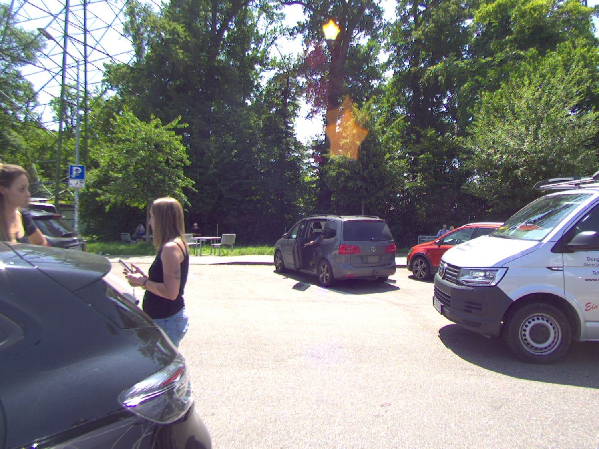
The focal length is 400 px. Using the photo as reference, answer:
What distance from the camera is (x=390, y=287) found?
889 cm

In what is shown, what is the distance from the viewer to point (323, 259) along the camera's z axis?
30.7 feet

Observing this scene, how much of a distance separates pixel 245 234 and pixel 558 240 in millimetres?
25520

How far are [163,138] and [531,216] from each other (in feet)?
52.0

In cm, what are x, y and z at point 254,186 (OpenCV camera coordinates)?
(-297, -242, 2646)

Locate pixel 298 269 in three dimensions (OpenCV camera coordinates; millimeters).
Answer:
(-16, 1062, 9758)

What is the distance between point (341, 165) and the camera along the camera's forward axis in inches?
738

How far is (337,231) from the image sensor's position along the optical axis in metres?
8.99

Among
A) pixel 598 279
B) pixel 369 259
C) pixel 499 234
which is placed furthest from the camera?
pixel 369 259

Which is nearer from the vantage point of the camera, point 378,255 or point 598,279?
point 598,279

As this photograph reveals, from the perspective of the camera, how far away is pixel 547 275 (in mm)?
4132

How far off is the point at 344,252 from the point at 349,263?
0.25m

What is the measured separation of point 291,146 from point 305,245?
17.3 m

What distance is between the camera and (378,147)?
1753cm

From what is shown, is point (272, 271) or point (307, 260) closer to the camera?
point (307, 260)

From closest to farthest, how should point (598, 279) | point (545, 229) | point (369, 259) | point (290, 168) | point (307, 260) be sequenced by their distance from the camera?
point (598, 279)
point (545, 229)
point (369, 259)
point (307, 260)
point (290, 168)

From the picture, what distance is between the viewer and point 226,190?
26985 mm

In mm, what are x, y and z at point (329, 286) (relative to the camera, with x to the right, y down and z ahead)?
(688, 1357, 9045)

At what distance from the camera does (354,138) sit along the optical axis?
59.8 ft

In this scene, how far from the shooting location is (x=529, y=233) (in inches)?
172

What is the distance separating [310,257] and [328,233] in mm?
1442

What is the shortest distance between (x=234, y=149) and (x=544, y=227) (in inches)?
993

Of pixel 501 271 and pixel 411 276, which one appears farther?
pixel 411 276
